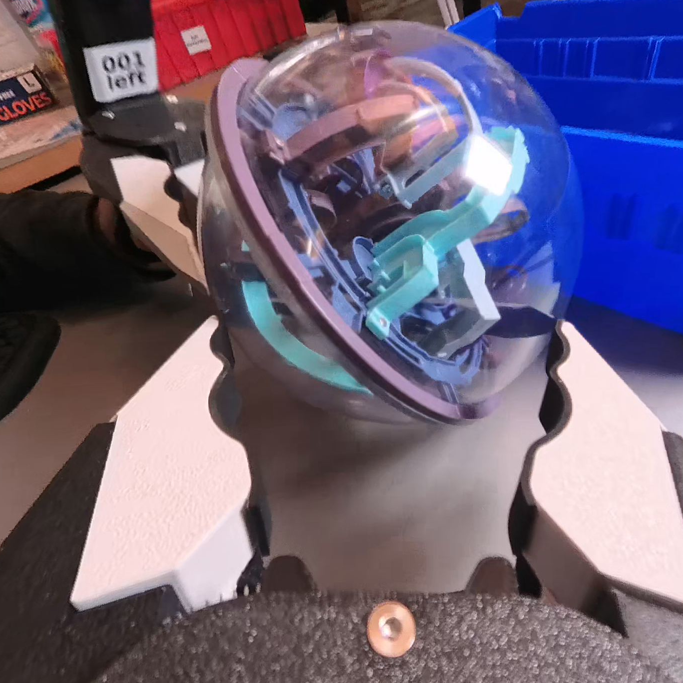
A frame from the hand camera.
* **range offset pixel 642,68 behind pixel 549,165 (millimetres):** 161
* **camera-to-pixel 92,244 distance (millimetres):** 347
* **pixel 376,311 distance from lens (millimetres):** 103
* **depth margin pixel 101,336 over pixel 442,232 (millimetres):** 243
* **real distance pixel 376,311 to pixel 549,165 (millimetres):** 74
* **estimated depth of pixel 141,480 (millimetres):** 78
